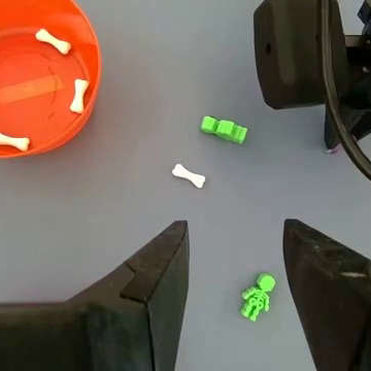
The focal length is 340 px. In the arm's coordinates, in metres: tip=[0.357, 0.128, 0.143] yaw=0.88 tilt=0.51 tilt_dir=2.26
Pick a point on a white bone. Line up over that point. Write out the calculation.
White bone: pixel (186, 175)
Spot straight below the gripper: (197, 235)
Gap right in the image ≈ -0.008 m
Gap up in the image ≈ 0.045 m
Image right, in the arm's axes = (cos(yaw), sin(yaw)) = (cos(0.88), sin(0.88)) = (0.637, 0.771)
Image up, in the arm's axes = (-sin(yaw), cos(yaw)) = (-0.771, 0.637)
Move = gap right * image right + gap up * image up = -0.008 * (0.637, 0.771) + 0.045 * (-0.771, 0.637) = (-0.040, 0.022) m
Target = tip + move = (0.357, 0.128) + (-0.040, 0.022) = (0.317, 0.150) m
Distance to move = sqrt((-0.040)^2 + 0.022^2) = 0.046 m
Already lined up (within 0.02 m)? 0.046 >= 0.02, so no
